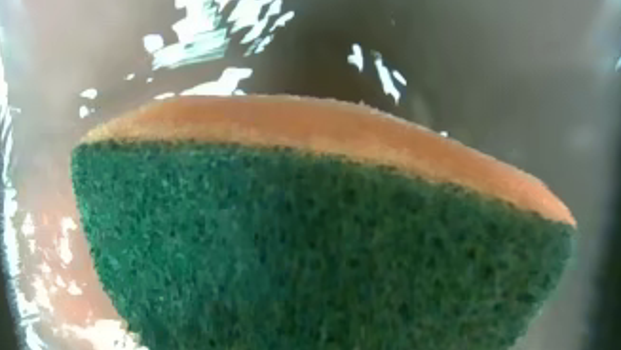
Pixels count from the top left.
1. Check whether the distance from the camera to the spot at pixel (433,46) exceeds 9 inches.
No
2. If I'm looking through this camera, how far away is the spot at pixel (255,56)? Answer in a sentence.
The picture puts the spot at pixel (255,56) at a depth of 6.5 inches.
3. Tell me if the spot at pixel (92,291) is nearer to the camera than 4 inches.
No
